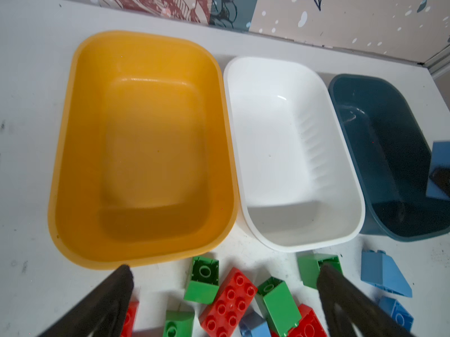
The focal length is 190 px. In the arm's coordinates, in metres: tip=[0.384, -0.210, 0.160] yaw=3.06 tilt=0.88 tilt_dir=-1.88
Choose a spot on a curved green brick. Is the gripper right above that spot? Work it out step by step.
Curved green brick: at (310, 262)
Where the gripper would land: (191, 258)
Offset right in the picture ≈ 0.142 m
Offset up in the picture ≈ -0.006 m
Picture right, in the arm's axes = (cos(yaw), sin(yaw)) = (cos(3.06), sin(3.06)) = (-0.997, 0.082)
Picture up, in the arm's axes = (-sin(yaw), cos(yaw)) = (-0.082, -0.997)
Move = offset right · picture right + offset up · picture up = 0.142 · (-0.997, 0.082) + (-0.006) · (-0.082, -0.997) = (-0.141, 0.018) m
New position = tip + move = (0.384, -0.210) + (-0.141, 0.018) = (0.243, -0.192) m
Length of the move = √((-0.141)² + 0.018²) = 0.142 m
Lined up (within 0.02 m)? 0.142 ≥ 0.02, so no
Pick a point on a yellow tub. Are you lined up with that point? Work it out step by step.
Yellow tub: at (143, 202)
Where the gripper would land: (191, 258)
Offset right in the picture ≈ -0.060 m
Offset up in the picture ≈ 0.058 m
Picture right, in the arm's axes = (cos(yaw), sin(yaw)) = (cos(3.06), sin(3.06)) = (-0.997, 0.082)
Picture up, in the arm's axes = (-sin(yaw), cos(yaw)) = (-0.082, -0.997)
Move = offset right · picture right + offset up · picture up = -0.060 · (-0.997, 0.082) + 0.058 · (-0.082, -0.997) = (0.055, -0.063) m
New position = tip + move = (0.384, -0.210) + (0.055, -0.063) = (0.439, -0.273) m
Length of the move = √(0.055² + (-0.063)²) = 0.084 m
Lined up (within 0.02 m)? 0.084 ≥ 0.02, so no
